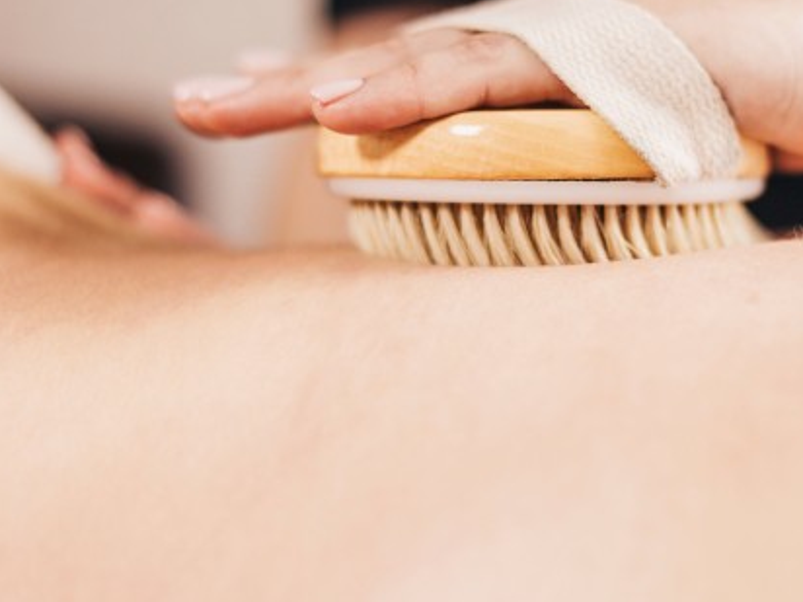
At what distance from the camera does the wooden body brush appear? Answer in a sentence.
Answer: In camera coordinates, the wooden body brush has a depth of 0.378 metres.
